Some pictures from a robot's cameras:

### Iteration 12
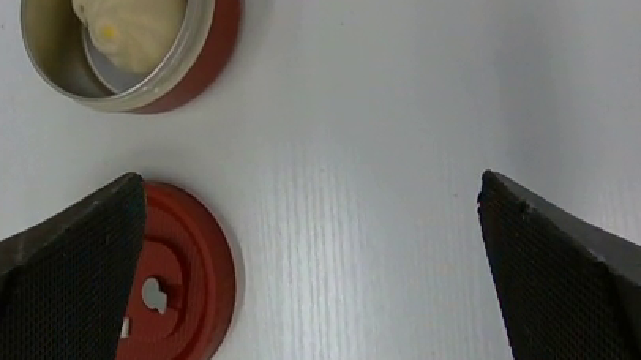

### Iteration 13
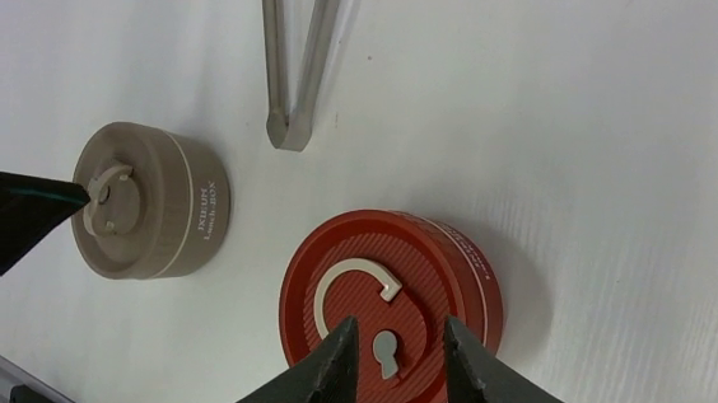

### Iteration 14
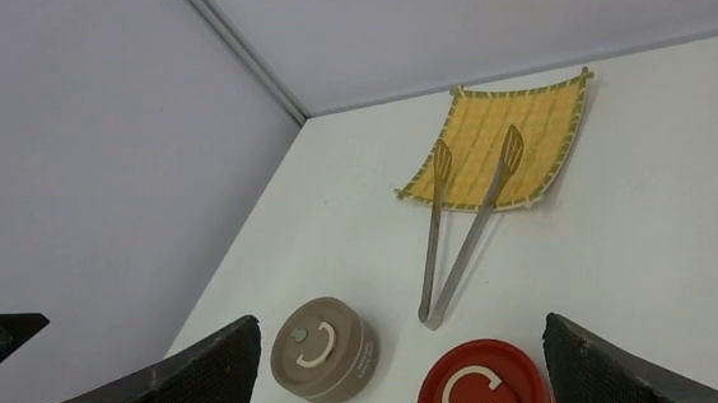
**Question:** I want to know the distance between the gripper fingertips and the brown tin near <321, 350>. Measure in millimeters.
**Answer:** 416 mm

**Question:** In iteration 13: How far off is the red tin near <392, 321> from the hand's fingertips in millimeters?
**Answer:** 100 mm

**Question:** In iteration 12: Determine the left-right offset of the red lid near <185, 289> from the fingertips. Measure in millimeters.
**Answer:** Left by 68 mm

